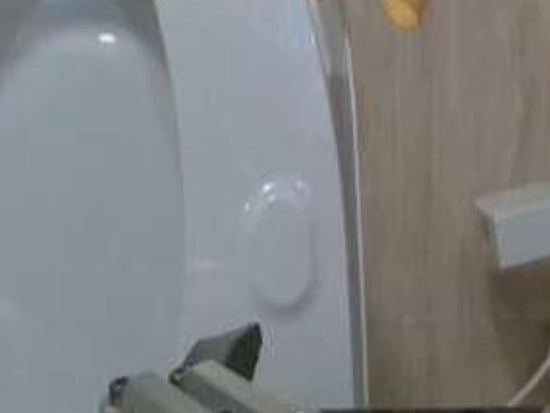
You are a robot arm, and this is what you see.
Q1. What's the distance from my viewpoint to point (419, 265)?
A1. approximately 628 millimeters

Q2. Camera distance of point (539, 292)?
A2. approximately 613 millimeters

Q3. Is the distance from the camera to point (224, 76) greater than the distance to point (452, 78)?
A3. nope

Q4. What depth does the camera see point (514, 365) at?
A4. approximately 613 millimeters

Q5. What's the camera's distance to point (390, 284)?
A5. approximately 634 millimeters

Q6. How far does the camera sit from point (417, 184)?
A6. approximately 629 millimeters

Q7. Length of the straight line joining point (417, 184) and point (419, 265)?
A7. approximately 63 millimeters

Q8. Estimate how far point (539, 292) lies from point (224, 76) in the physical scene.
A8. approximately 435 millimeters

